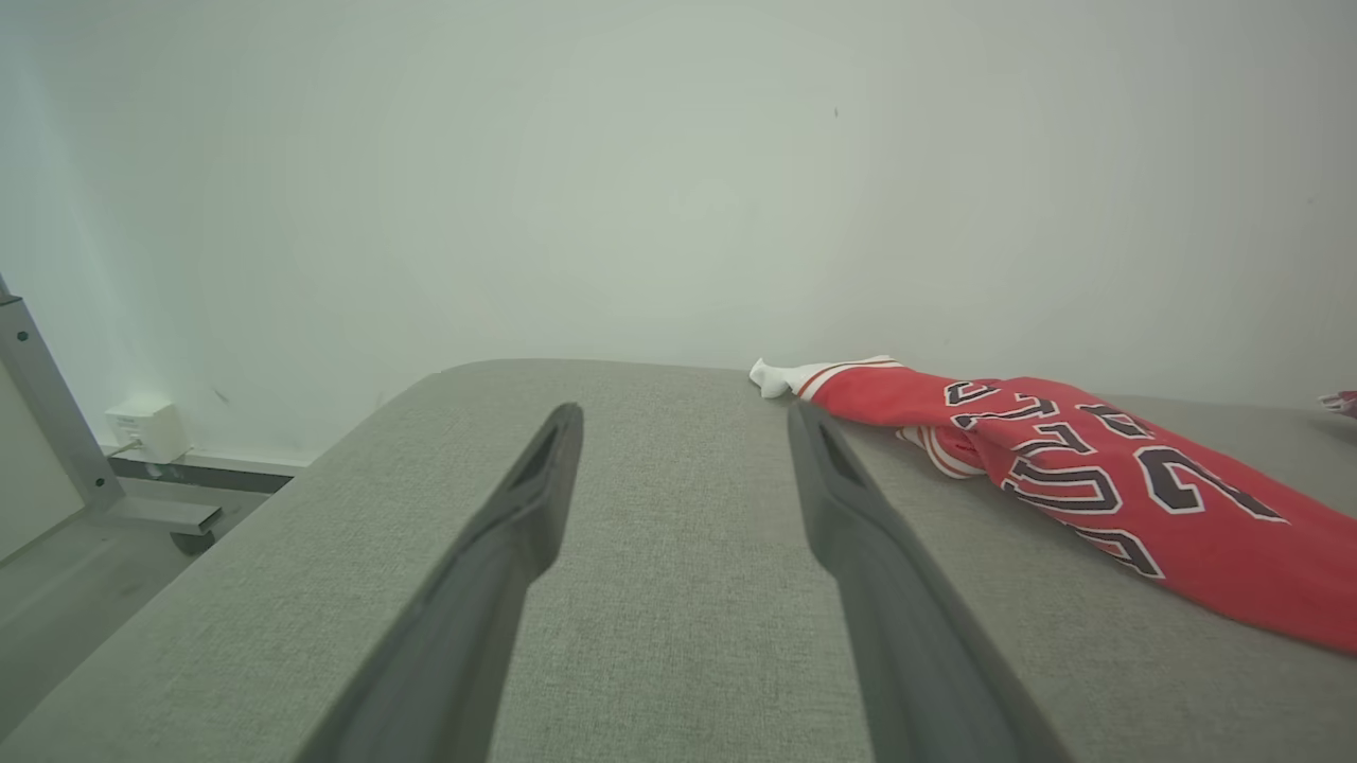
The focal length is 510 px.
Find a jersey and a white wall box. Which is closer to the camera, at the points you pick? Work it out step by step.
Jersey: at (1219, 539), depth ≈ 24.4 cm
White wall box: at (143, 429), depth ≈ 73.4 cm
Comparison: 24.4 < 73.4
Answer: jersey
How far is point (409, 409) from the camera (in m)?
0.43
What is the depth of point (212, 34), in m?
0.54
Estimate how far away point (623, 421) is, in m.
0.40
